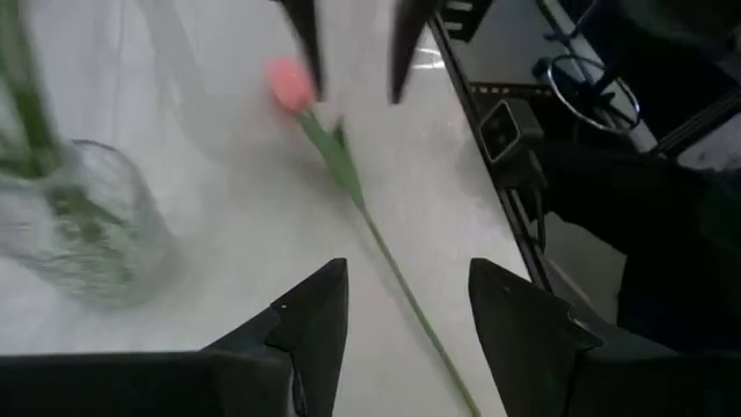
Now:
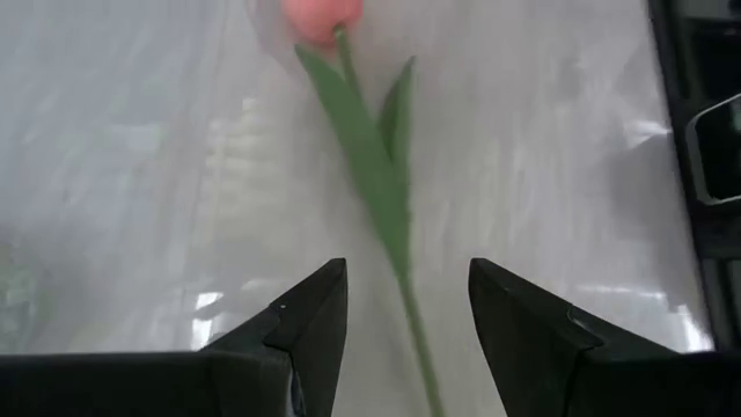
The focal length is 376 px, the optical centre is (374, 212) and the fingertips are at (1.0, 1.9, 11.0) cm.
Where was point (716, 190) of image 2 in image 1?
[493, 156]
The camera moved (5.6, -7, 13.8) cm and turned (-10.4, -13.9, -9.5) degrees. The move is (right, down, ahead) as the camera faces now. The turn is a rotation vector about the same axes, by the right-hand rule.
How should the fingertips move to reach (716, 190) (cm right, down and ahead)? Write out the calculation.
Match in image 1: (493, 156)
Lens distortion: small
Corrected for the turn = (493, 156) rotated by (10.4, 13.9, 9.5) degrees = (628, 105)
Parallax in x = 628 − 716 = -88 px
Pixels from centre = 628 − 374 = 254 px
Depth = (focal length × move right − pixels from centre × move ahead) / parallax = (376 × 5.6 − 254 × 13.8) / (-88) = (2105.6 − 3505.2) / (-88) = -1399.6 / (-88) = 15.9 cm
Right of the camera ≈ 14.7 cm
Down from the camera ≈ -0.9 cm
From the fingertips = (right, down, depth) − fingertips = (14.7, -0.9, 15.9) − (1.0, 1.9, 11.0) = (13.7, -2.8, 4.9) cm
Between the fingers? no
